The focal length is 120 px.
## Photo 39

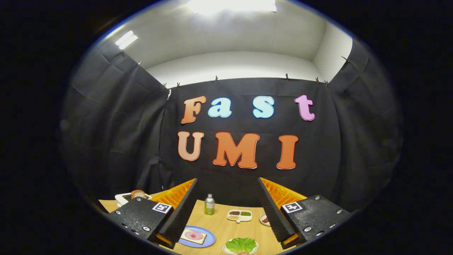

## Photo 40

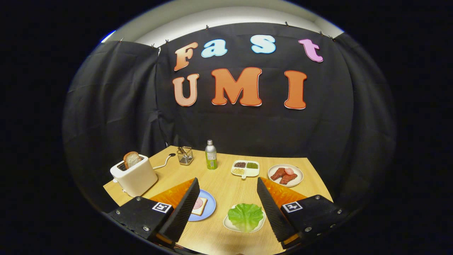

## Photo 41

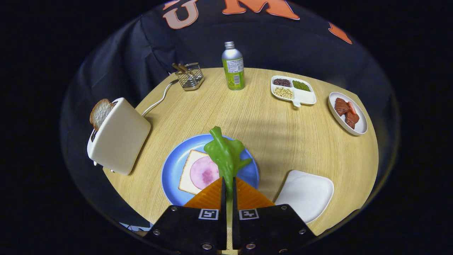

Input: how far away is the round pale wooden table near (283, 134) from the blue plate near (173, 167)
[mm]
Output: 278
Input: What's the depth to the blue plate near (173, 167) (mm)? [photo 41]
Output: 237
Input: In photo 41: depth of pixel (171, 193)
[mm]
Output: 190
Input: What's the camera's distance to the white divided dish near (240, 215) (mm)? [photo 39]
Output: 576
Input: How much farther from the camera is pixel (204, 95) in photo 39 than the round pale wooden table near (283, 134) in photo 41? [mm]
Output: 972
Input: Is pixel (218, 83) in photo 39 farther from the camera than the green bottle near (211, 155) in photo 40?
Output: yes
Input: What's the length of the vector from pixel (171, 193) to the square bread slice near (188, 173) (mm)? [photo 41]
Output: 67
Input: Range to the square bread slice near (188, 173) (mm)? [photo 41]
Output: 215
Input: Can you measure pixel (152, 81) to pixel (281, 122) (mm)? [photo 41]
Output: 1071
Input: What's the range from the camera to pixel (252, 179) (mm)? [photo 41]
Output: 197
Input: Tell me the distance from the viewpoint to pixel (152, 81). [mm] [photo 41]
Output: 767
